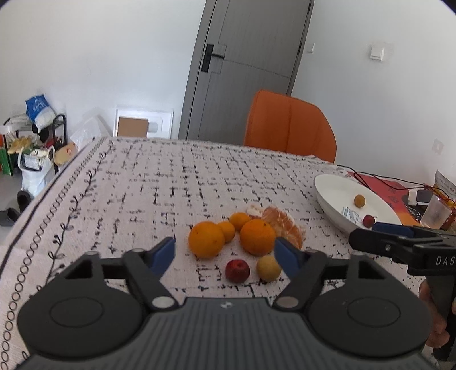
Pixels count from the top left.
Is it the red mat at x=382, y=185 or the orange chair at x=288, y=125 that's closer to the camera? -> the red mat
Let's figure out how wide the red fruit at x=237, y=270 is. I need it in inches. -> ~1.0 in
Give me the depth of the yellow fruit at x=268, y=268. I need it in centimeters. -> ~20.0 cm
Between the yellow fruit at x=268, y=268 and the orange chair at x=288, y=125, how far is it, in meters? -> ~0.773 m
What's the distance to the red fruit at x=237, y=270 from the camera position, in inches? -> ~7.6 in
